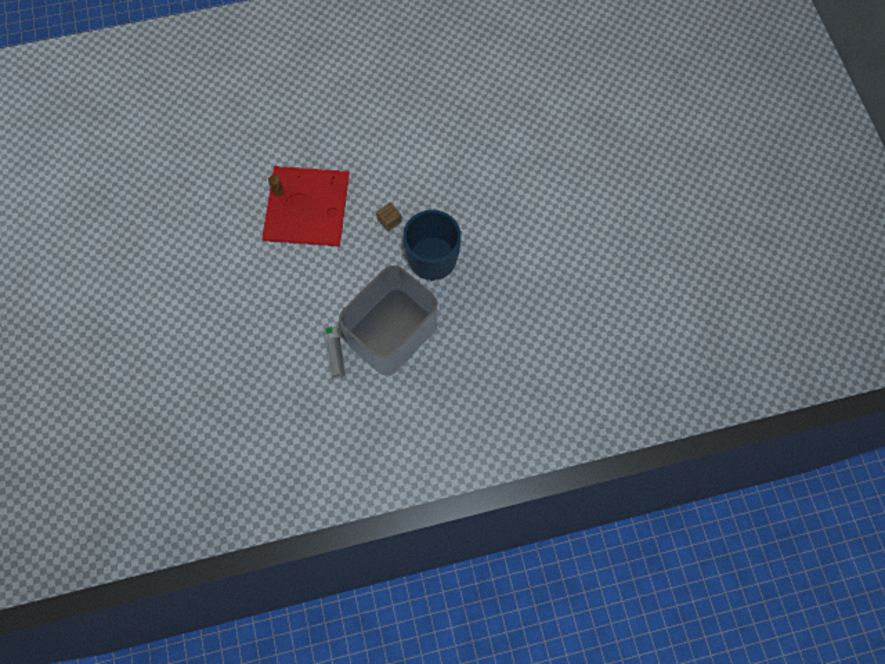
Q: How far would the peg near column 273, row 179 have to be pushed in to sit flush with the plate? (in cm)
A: 3.6 cm
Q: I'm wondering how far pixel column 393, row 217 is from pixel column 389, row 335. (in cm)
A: 17.5 cm
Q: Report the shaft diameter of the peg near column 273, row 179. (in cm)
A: 1.7 cm
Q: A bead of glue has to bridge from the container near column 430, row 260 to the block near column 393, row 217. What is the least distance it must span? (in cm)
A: 3.5 cm
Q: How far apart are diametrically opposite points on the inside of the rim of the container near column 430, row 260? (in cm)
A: 7.1 cm
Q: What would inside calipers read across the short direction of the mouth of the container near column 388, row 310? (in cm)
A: 8.5 cm
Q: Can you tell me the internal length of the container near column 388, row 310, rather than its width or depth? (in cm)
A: 10.8 cm
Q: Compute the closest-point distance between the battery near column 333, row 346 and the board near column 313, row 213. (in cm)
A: 13.1 cm
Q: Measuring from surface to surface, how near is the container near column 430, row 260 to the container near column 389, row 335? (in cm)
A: 2.5 cm
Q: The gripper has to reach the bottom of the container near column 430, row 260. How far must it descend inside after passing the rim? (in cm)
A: 7.1 cm
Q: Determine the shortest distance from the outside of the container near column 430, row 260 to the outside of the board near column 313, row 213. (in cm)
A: 10.0 cm
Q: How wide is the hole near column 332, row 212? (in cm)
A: 1.7 cm
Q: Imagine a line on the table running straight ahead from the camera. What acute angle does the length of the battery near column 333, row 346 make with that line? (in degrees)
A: 13°
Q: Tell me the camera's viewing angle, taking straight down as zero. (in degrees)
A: 19°
